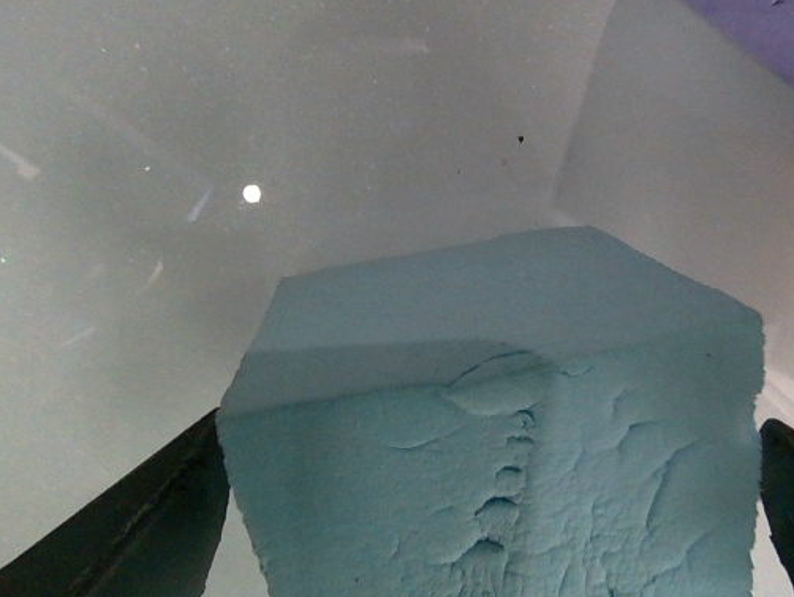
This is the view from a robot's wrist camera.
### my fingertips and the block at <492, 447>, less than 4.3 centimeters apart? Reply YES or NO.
YES.

